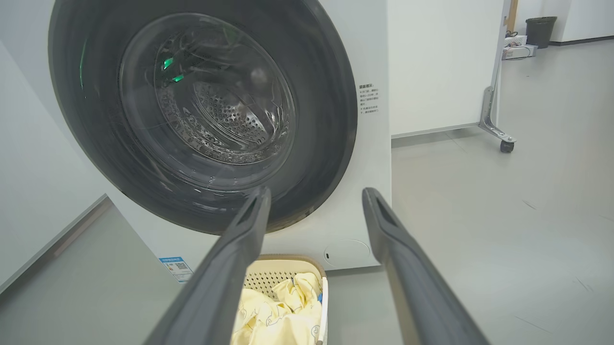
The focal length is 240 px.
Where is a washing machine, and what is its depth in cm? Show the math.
Location: (214, 97)
Endpoints: (64, 134), (389, 134)
Apparent size = 389 − 64 = 325 px
Real size ≈ 54.6 cm
Distance from the camera = focal length × real size / apparent size = 240 × 54.6 / 325 = 40.3 cm
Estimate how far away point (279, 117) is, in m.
0.406
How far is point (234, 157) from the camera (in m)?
0.451
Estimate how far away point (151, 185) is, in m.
0.411
